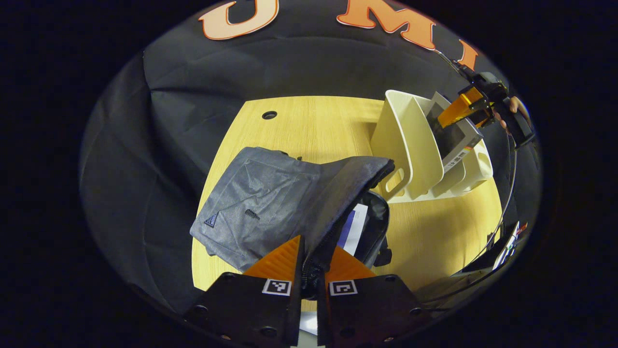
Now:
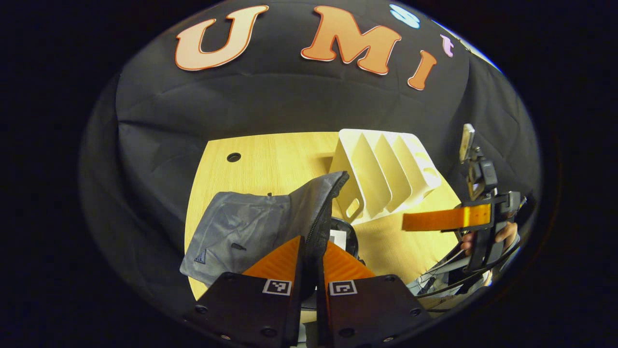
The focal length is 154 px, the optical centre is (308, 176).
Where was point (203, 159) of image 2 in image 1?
[238, 117]
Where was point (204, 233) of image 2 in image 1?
[221, 193]
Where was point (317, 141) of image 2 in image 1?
[361, 106]
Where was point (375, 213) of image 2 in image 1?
[417, 194]
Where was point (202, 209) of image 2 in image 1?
[226, 165]
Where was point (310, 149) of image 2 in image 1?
[353, 113]
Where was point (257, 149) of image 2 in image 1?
[295, 108]
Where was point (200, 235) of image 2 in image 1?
[216, 194]
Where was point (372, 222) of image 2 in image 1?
[411, 204]
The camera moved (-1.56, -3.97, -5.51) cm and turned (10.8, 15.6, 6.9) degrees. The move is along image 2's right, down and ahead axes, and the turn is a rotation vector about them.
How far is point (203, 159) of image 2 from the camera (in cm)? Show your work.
In image 1: (238, 117)
Lens distortion: too large to triangulate
Depth by eye ≈ 51.0 cm
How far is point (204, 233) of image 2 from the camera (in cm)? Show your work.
In image 1: (221, 193)
Lens distortion: too large to triangulate
Depth by eye ≈ 29.3 cm
